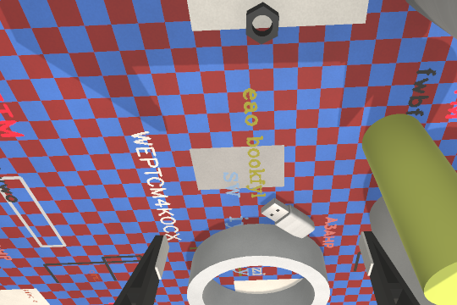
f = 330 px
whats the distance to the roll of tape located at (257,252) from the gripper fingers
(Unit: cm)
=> 6.5 cm
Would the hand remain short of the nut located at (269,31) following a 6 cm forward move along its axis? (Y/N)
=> N
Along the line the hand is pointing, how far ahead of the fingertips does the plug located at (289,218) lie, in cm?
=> 4.7 cm
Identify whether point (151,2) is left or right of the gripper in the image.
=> left
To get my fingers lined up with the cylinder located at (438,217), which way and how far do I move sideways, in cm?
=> 6.1 cm right
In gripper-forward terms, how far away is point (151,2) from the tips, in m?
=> 0.054 m
